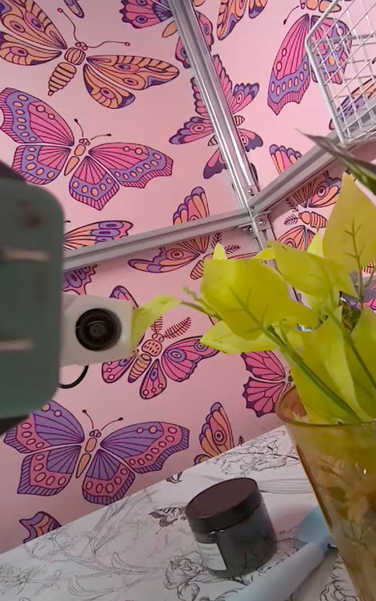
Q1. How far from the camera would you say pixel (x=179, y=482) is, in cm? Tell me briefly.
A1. Estimated at 67.7 cm.

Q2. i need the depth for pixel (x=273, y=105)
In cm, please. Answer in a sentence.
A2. Pixel (x=273, y=105) sits about 72.6 cm away.

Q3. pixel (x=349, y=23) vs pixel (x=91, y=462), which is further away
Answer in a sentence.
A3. Pixel (x=91, y=462) is farther.

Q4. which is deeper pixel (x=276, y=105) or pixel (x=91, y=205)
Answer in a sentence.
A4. The farther one is pixel (x=91, y=205).

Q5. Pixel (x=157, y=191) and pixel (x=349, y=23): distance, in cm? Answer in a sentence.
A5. I'd say 43.2 cm.

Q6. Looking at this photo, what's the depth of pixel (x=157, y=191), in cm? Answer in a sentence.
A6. It's about 85.7 cm away.

